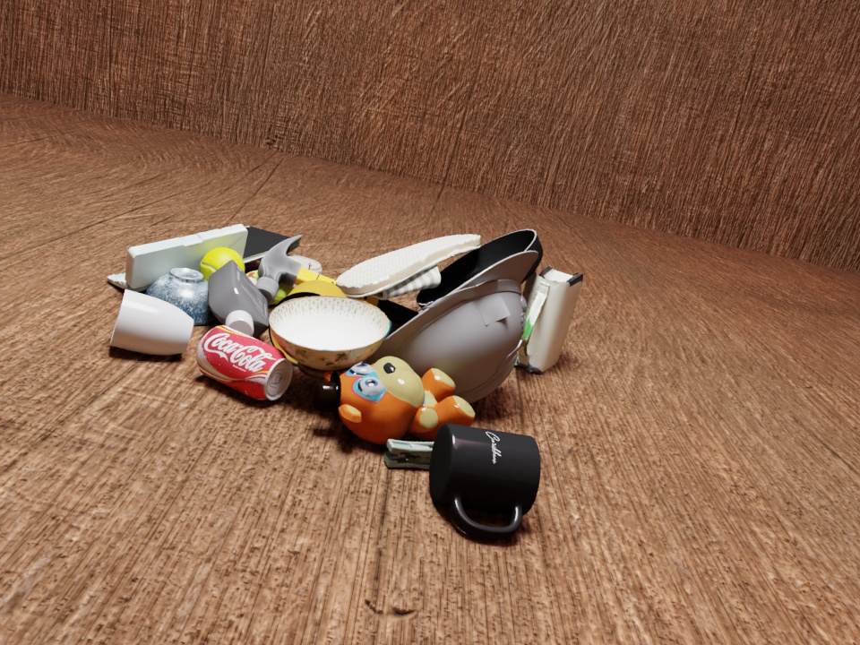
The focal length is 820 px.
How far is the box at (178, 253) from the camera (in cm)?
125.5
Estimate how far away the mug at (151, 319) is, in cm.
103.0
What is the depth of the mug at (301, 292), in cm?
110.2
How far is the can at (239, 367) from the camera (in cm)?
96.2
